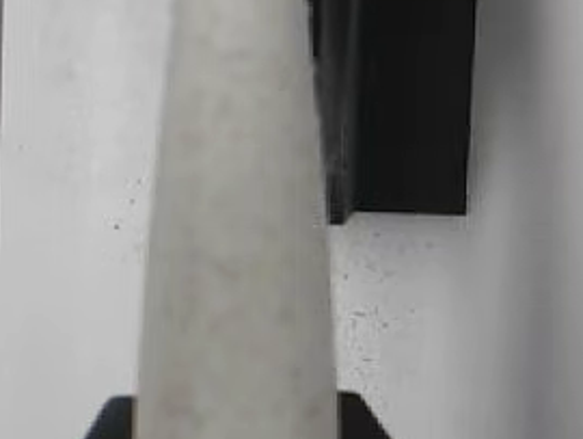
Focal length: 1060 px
How far off is the point at (452, 204) from whoever took this picture in mm?
290
In three-dimensional space, how far apart are the point at (443, 362) and the point at (318, 340) in mm?
207
Need depth of the point at (55, 208) from the camera. Answer in mm.
302
The point at (217, 344) vs the point at (443, 362), which is nearer the lens?
point at (217, 344)
Is the point at (318, 340) farther from the camera than the point at (400, 35), or is it the other way around?
point at (400, 35)
Let me know the depth of the point at (232, 3). Answer in mm.
100
